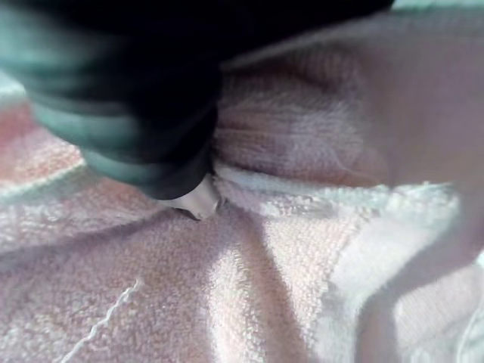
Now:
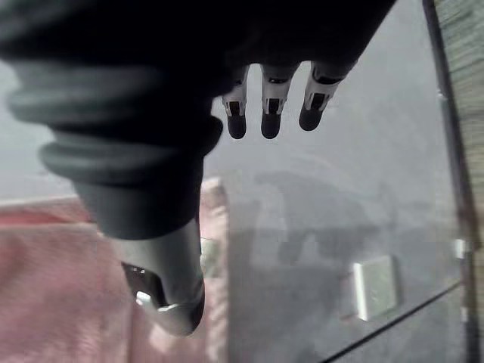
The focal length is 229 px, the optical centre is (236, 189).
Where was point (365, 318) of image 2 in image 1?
out of view
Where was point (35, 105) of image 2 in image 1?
moved
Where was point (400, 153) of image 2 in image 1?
out of view
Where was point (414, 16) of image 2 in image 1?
out of view
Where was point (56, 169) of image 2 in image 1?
moved
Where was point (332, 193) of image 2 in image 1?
out of view
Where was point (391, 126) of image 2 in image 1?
out of view
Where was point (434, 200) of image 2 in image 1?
out of view
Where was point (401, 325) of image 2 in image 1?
out of view
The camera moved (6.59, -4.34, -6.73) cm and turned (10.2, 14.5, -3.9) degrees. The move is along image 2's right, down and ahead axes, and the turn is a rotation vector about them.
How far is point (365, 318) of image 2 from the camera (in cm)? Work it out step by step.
Same point in image 1: out of view, so can't triangulate
Depth by eye: about 32.1 cm
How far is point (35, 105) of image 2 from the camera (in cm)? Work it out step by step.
Same point in image 1: it moved, so can't triangulate
Depth by eye: about 4.8 cm
